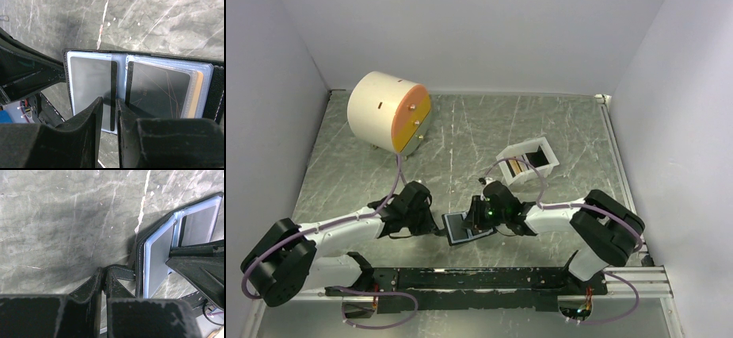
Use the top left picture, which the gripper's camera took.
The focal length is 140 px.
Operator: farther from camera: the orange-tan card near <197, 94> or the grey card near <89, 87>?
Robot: The grey card
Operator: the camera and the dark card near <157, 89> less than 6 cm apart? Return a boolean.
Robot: False
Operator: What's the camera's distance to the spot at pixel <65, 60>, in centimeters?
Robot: 15.7 cm
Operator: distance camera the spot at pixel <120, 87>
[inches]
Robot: 5.4 in
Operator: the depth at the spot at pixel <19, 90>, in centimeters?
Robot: 16.2 cm
